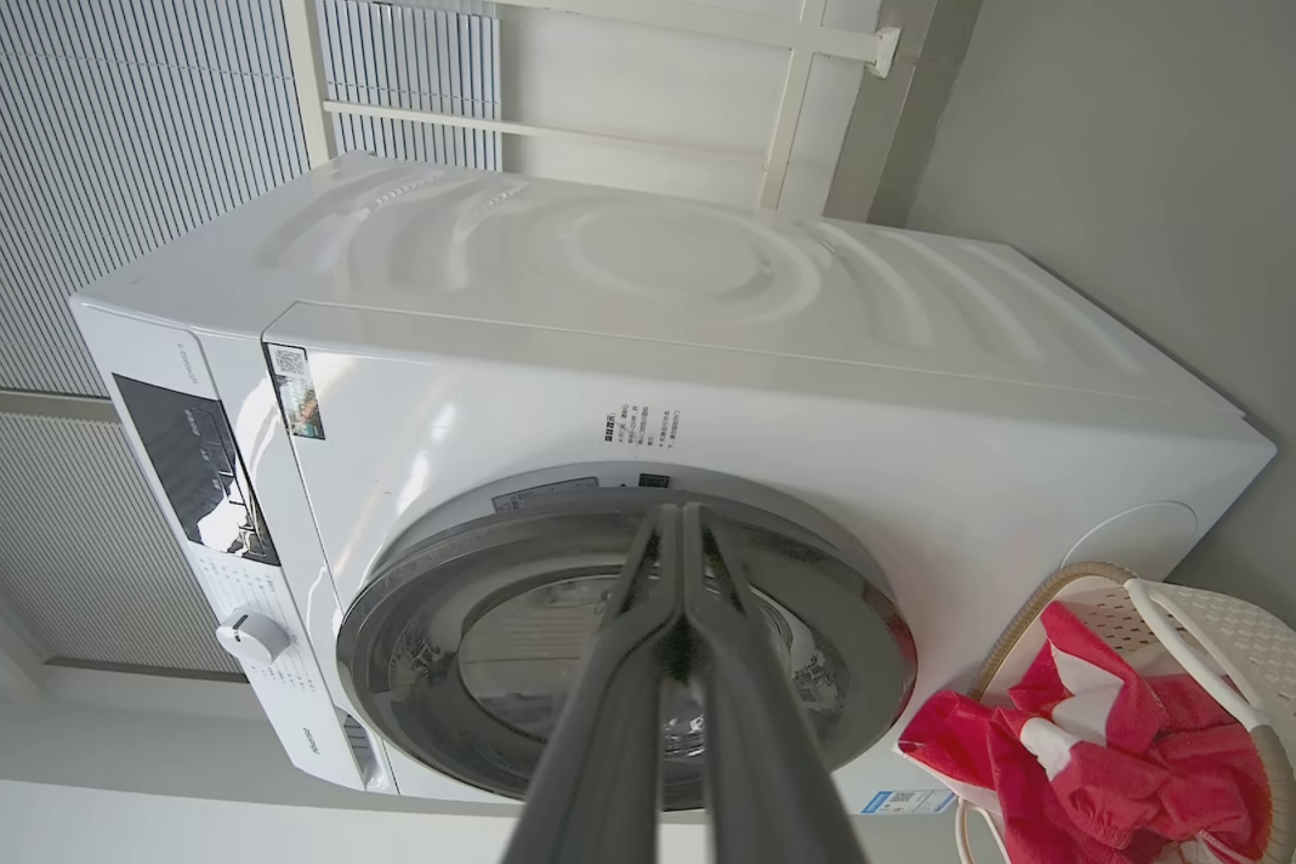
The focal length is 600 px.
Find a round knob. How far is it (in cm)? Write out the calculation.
Location: (251, 635)
Edges: (224, 619), (278, 655)
Size in the image = √((278 − 224)² + (655 − 619)²) = 65 px
Physical size ≈ 5.1 cm
Depth = focal length × physical size / size in the image = 600 × 5.1 / 65 = 47.1 cm
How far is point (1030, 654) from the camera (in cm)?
50.4
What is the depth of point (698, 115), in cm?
115.0
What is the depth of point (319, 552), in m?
0.453
